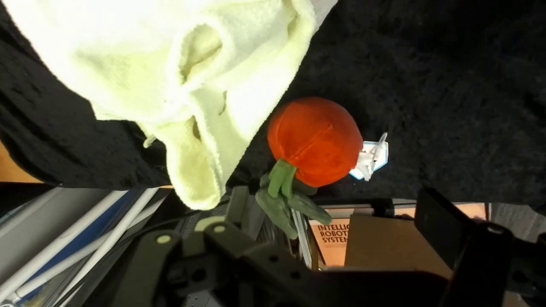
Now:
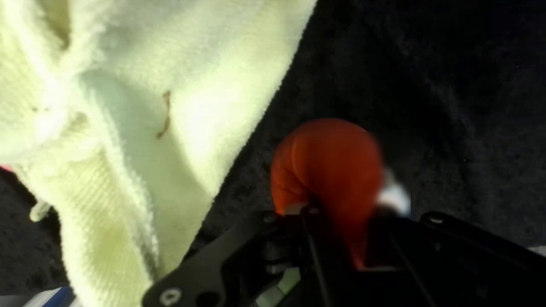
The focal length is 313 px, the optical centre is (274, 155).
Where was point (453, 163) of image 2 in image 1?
[412, 137]
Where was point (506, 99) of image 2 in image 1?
[450, 98]
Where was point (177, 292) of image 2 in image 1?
on the gripper
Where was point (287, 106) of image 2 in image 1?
[301, 87]
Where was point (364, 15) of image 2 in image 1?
[356, 34]
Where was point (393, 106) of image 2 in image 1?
[372, 95]
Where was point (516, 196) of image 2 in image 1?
[456, 164]
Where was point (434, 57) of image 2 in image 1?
[401, 66]
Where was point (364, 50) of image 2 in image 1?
[354, 56]
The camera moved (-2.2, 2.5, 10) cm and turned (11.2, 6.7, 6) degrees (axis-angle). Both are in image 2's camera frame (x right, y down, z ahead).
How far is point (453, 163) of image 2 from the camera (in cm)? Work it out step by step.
Match in image 1: (412, 137)
Lens distortion: small
Without the rotation = (412, 137) rotated by (-11.2, -6.7, -6) degrees = (371, 186)
Shift in x = 371 - 453 = -82 px
Pixels from centre = 371 - 274 = 97 px
Depth = (focal length * move right - pixels from centre * move ahead) / shift = (313 * (-2.2) - 97 * 10) / (-82) = (-688.6 - 970) / (-82) = -1658.6 / (-82) = 20.2 cm
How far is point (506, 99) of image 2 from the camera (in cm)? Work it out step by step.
Match in image 1: (450, 98)
Lens distortion: small
Without the rotation = (450, 98) rotated by (-11.2, -6.7, -6) degrees = (398, 146)
Shift in x = 398 - 506 = -108 px
Pixels from centre = 398 - 274 = 124 px
Depth = (focal length * move right - pixels from centre * move ahead) / shift = (313 * (-2.2) - 124 * 10) / (-108) = (-688.6 - 1240) / (-108) = -1928.6 / (-108) = 17.9 cm
